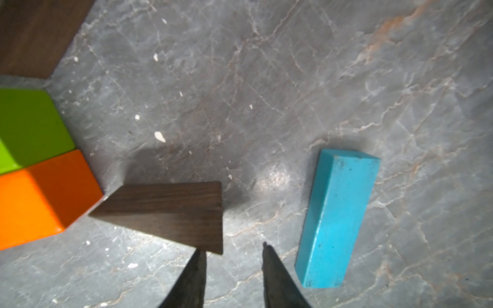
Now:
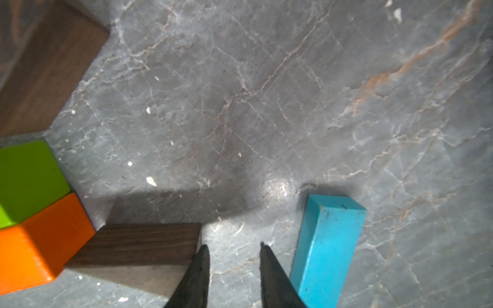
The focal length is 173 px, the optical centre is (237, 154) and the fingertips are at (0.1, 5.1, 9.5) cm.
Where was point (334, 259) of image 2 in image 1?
[347, 212]
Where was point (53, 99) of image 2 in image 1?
[55, 39]
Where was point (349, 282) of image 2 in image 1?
[359, 242]
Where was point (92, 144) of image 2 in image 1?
[96, 95]
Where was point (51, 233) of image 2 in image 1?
[59, 183]
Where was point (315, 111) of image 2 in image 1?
[328, 58]
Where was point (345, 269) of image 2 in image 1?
[358, 224]
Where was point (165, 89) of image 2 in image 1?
[173, 33]
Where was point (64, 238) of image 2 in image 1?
[72, 191]
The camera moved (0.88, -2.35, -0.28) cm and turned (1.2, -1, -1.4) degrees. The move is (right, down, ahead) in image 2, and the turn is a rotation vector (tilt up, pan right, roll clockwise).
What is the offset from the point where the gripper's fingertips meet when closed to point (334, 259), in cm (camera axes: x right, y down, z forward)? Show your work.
Same point in image 1: (347, 212)
Lens distortion: small
With the camera's turn undone = (347, 212) rotated by (-1.2, 1, 1.4) degrees = (351, 220)
Shift in y = 220 - 259 = -39 px
Pixels from centre = 220 - 154 = 66 px
Depth = (focal length * move down - pixels from centre * move ahead) / shift = (173 * (-2.35) - 66 * (-0.28)) / (-39) = (-406.55 - (-18.48)) / (-39) = -388.07 / (-39) = 10.0 cm
Right of the camera: about 5.6 cm
Down from the camera: about 5.6 cm
From the fingertips = (right, down, depth) - fingertips = (5.6, 5.6, 10.0) - (0.1, 5.1, 9.5) = (5.5, 0.5, 0.5) cm
Between the fingers? no
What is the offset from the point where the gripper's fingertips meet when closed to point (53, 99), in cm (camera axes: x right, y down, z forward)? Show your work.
Same point in image 1: (55, 39)
Lens distortion: small
With the camera's turn undone = (55, 39) rotated by (-1.2, 1, 1.4) degrees = (66, 42)
Shift in y = 42 - 99 = -57 px
Pixels from centre = 42 - 154 = -112 px
Depth = (focal length * move down - pixels from centre * move ahead) / shift = (173 * (-2.35) - (-112) * (-0.28)) / (-57) = (-406.55 - 31.36) / (-57) = -437.91 / (-57) = 7.7 cm
Right of the camera = (x - centre x) * depth / focal length = (53 - 237) * 7.7 / 173 = -8.2 cm
Down from the camera = (y - centre y) * depth / focal length = (99 - 154) * 7.7 / 173 = -2.4 cm
From the fingertips = (right, down, depth) - fingertips = (-8.2, -2.4, 7.7) - (0.1, 5.1, 9.5) = (-8.3, -7.5, -1.8) cm
Between the fingers? no
